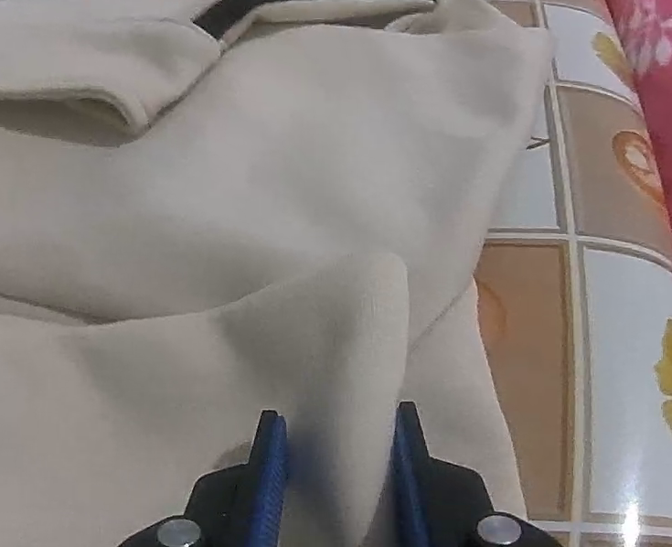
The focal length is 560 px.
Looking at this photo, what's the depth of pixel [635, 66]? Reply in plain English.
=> The camera sees pixel [635, 66] at a depth of 0.266m.
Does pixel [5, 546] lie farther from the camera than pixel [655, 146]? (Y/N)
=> N
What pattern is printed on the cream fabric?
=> The cream fabric has no printed pattern; it is plain.
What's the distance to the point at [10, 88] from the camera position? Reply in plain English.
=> The point at [10, 88] appears at a camera distance of 0.206m.
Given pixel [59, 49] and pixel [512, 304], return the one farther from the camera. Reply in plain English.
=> Measured from the camera, the farther of pixel [59, 49] and pixel [512, 304] is pixel [59, 49].
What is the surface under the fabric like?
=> It is a shiny surface with a tile-like pattern of white and brown squares.
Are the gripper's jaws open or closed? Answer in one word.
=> Open
